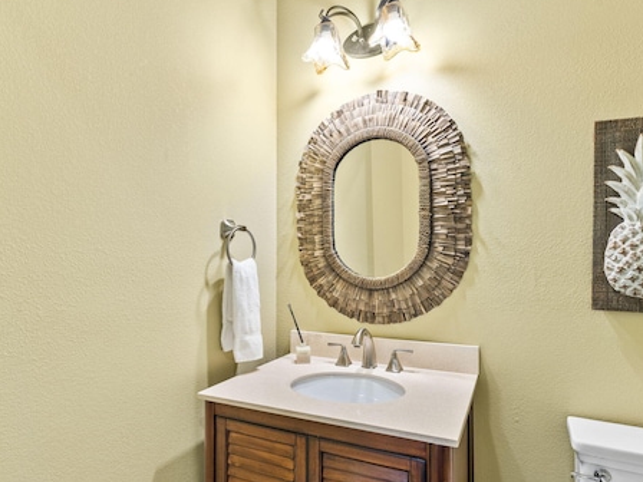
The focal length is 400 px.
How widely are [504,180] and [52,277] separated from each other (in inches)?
56.3

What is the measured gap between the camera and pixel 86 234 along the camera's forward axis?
1112 mm

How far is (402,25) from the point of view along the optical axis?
58.1 inches

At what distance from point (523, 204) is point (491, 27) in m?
0.66

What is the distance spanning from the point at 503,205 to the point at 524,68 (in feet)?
1.61

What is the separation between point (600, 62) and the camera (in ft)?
4.36

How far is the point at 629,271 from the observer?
1.18 metres

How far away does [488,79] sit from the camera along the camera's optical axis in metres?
1.49

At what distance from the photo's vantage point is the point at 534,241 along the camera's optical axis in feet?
4.56

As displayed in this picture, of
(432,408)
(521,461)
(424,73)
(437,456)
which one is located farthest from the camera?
(424,73)

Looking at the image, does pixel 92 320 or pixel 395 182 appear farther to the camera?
pixel 395 182

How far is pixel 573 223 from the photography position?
1336 millimetres

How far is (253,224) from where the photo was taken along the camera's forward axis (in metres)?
1.72

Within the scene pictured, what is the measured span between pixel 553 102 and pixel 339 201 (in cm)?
86

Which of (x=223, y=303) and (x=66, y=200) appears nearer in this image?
(x=66, y=200)

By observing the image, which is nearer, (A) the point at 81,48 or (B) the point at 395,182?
(A) the point at 81,48

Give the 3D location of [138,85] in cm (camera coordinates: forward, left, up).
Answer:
(126, 54, 46)

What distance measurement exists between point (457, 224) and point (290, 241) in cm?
73

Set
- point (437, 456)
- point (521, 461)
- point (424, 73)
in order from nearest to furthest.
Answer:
point (437, 456)
point (521, 461)
point (424, 73)

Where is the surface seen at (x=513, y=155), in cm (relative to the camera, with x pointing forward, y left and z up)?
(144, -69, 30)

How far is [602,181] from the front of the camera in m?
1.30

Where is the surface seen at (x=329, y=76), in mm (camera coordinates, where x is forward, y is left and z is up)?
(1787, -39, 706)

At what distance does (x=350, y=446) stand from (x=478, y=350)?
2.12ft
